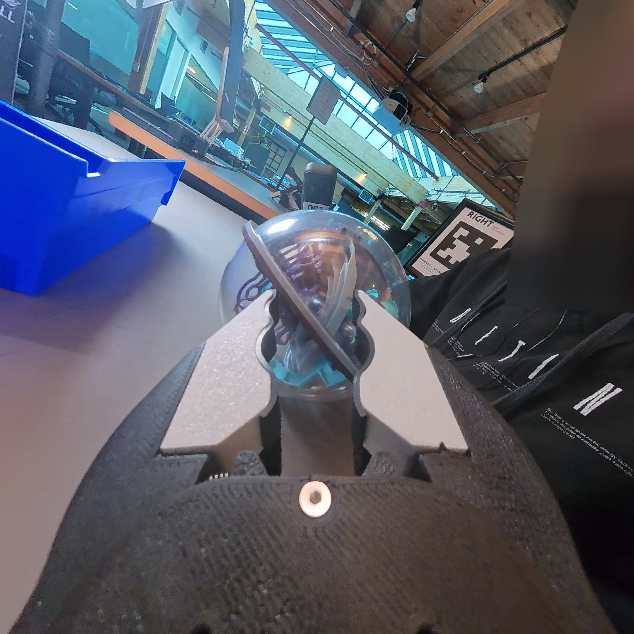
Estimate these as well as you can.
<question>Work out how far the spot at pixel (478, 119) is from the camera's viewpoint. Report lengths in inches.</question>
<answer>169.8 in</answer>
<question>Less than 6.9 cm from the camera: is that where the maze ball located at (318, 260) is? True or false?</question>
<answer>false</answer>
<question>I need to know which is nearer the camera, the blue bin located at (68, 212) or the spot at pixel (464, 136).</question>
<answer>the blue bin located at (68, 212)</answer>
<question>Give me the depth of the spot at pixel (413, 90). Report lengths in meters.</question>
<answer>4.500 m</answer>
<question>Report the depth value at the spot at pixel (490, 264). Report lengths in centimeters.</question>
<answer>41.2 cm</answer>
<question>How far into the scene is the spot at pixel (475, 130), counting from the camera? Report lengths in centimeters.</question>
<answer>428.7 cm</answer>
